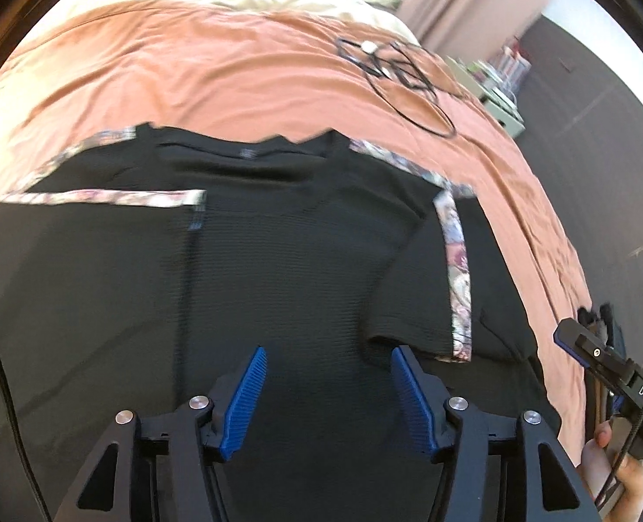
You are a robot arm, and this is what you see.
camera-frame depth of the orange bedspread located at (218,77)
From the viewpoint of this photo, the orange bedspread located at (218,77) is 24.4 cm away.
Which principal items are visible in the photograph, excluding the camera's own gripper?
The photograph shows a black garment with patterned trim, a peach-coloured bed covering, a dark cable, a pale green piece of furniture with items on it, and part of a hand beside another black and blue gripper.
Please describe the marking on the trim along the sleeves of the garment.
The trim bears a multicoloured, floral-looking print on a pale ground.
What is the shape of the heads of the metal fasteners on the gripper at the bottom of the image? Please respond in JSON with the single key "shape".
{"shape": "round"}
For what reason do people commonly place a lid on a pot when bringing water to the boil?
A lid retains heat and steam, so the water boils sooner.
